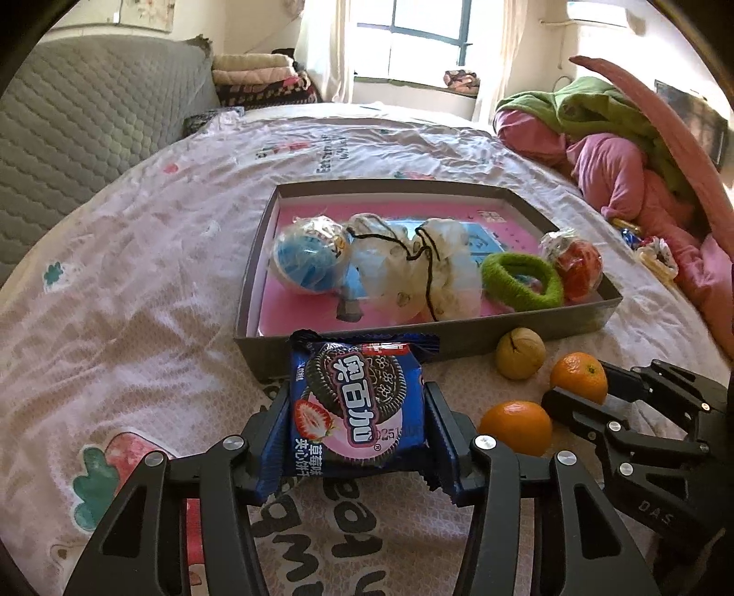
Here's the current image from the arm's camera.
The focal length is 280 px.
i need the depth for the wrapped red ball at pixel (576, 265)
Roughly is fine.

I'd estimate 19 centimetres.

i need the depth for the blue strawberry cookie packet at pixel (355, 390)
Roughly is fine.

I'd estimate 10 centimetres.

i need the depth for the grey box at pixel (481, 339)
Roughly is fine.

I'd estimate 16 centimetres.

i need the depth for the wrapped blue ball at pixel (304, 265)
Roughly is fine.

I'd estimate 16 centimetres.

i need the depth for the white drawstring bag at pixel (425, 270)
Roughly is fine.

I'd estimate 16 centimetres.

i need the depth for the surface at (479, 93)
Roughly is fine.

I'd estimate 205 centimetres.

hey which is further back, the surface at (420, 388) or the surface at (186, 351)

It's the surface at (186, 351).

